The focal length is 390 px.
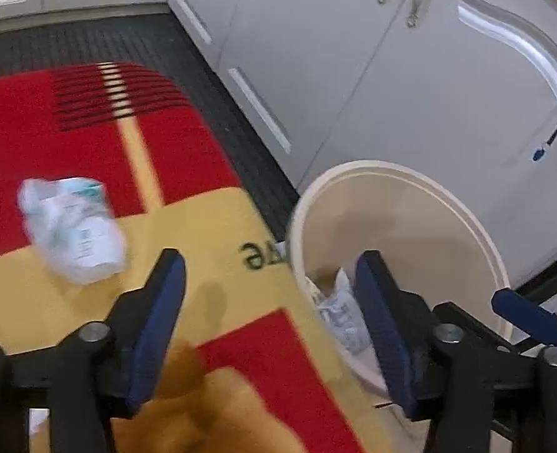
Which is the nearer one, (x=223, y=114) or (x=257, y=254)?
(x=257, y=254)

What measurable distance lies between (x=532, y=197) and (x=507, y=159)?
0.065 meters

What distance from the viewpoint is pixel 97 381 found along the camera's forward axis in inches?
2.75

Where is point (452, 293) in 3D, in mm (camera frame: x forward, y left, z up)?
(452, -220, -92)

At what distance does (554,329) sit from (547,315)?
1.1cm

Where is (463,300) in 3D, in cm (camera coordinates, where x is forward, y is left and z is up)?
(43.1, -22.6, -9.7)

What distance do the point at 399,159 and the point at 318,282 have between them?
0.245 metres

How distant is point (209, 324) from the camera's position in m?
0.191

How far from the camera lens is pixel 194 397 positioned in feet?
0.553

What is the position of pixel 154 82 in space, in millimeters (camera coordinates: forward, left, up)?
(278, 99, 112)

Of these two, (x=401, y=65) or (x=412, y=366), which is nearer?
(x=412, y=366)

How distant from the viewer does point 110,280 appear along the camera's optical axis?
18.4 cm

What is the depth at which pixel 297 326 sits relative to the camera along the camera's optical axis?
0.208 meters

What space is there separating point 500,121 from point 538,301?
10.51 inches

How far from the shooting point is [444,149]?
541 millimetres

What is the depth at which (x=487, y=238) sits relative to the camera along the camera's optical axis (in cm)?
41.1

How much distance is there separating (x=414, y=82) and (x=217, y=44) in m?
0.663

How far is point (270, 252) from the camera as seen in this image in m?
0.232

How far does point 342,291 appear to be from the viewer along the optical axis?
54.2 cm

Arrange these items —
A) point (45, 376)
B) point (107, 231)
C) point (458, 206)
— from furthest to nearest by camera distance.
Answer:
point (458, 206) > point (107, 231) > point (45, 376)

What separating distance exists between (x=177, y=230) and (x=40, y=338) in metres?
0.098

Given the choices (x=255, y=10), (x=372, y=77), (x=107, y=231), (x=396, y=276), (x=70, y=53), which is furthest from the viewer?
(x=70, y=53)
